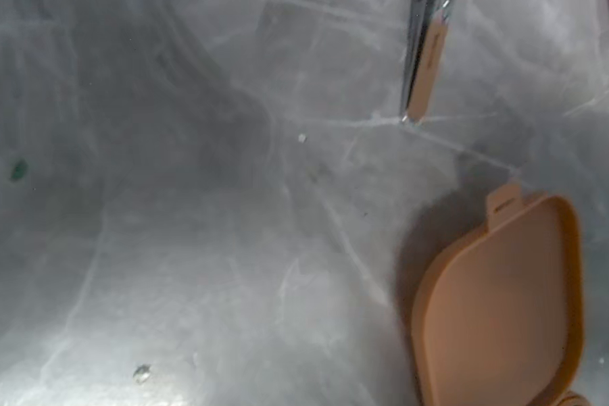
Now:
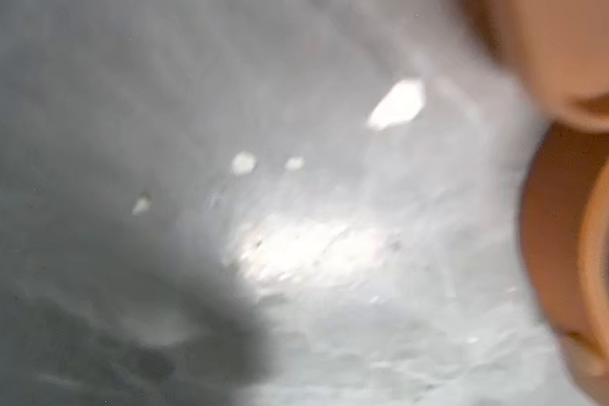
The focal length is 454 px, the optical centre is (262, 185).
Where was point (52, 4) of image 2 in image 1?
out of view
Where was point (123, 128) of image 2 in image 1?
out of view
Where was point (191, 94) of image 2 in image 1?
out of view
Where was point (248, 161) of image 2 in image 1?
out of view
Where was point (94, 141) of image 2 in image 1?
out of view
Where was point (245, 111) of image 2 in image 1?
out of view
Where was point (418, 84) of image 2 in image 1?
out of view
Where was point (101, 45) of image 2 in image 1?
out of view
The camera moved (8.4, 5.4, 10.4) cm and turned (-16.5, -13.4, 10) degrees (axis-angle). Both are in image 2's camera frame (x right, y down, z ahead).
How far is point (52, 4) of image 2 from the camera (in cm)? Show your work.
Match in image 1: out of view, so can't triangulate
Depth by eye ≈ 7.5 cm
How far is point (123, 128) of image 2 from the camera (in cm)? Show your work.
Match in image 1: out of view, so can't triangulate
Depth by eye ≈ 8.3 cm
